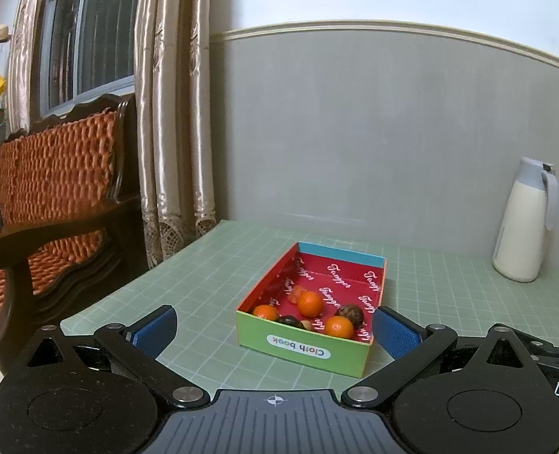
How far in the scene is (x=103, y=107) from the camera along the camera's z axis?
2.698 ft

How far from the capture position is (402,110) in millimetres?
610

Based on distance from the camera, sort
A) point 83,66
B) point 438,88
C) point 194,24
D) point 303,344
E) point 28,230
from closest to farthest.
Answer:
point 303,344
point 28,230
point 438,88
point 194,24
point 83,66

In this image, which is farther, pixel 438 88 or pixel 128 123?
pixel 128 123

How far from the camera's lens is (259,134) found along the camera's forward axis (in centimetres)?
76.4

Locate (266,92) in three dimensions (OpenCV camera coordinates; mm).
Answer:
(-32, -349, 721)

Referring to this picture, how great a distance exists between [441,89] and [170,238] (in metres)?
0.78

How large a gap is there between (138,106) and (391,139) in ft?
2.12

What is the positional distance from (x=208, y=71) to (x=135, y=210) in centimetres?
44.3

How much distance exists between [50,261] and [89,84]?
86.7 cm

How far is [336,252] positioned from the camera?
51.9 centimetres

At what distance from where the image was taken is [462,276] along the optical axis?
1.733ft

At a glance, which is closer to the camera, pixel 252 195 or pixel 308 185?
pixel 308 185

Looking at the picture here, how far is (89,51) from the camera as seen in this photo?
106.5 cm

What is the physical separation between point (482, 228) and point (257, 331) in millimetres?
600

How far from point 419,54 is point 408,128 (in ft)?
0.61

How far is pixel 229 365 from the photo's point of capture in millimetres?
323

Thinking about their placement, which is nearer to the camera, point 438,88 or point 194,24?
point 438,88

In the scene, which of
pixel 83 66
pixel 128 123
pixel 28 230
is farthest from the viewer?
pixel 83 66

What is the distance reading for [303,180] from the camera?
2.485 feet

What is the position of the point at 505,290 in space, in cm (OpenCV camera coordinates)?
(45.7, 12.4, 46.3)

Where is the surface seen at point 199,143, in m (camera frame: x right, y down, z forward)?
(-0.212, -0.222, 0.747)

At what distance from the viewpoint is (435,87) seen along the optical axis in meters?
0.56
